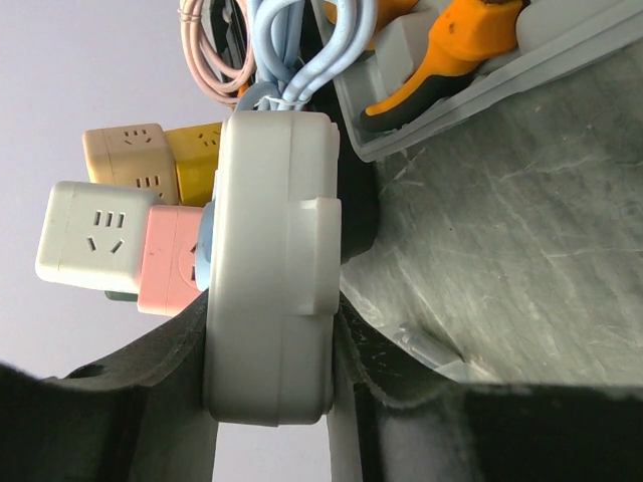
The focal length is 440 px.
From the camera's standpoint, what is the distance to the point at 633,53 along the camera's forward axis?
0.378 feet

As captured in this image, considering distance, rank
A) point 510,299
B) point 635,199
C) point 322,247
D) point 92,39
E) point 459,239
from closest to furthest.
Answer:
point 322,247, point 635,199, point 510,299, point 459,239, point 92,39

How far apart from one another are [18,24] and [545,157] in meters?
0.818

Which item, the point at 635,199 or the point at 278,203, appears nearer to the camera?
the point at 278,203

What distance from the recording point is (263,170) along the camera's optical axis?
0.106 m

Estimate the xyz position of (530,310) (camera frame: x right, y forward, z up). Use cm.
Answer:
(8.4, 17.8, -2.8)

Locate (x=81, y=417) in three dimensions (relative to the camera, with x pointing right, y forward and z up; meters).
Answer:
(-0.026, 0.045, -0.019)

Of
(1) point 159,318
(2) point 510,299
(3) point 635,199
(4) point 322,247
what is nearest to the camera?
(4) point 322,247

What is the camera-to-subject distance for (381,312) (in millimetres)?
336

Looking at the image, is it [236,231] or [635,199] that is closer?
[236,231]

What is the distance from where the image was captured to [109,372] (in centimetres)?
7.4

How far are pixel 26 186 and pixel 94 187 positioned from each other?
48.2 centimetres

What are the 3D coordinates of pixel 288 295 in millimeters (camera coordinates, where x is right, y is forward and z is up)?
(-8, 103, -13)

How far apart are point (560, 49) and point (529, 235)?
0.241ft

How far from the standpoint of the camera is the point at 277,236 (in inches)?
4.11

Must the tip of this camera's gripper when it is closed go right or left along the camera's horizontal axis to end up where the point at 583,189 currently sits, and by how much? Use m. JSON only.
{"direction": "right", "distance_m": 0.097}

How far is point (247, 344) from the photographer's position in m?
0.102

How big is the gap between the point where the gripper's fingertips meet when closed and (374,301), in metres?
0.207

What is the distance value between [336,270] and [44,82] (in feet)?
2.430

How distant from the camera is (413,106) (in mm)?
171

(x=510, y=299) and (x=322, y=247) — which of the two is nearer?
(x=322, y=247)

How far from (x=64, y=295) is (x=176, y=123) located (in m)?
0.312

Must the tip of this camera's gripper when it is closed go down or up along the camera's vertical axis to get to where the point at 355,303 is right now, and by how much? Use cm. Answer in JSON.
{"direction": "down", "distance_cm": 3.8}

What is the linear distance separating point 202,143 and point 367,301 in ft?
0.596

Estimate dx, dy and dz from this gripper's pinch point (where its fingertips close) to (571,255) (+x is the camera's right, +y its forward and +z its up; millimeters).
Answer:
(100, 3, 13)

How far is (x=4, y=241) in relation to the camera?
0.580 m

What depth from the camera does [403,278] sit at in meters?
0.283
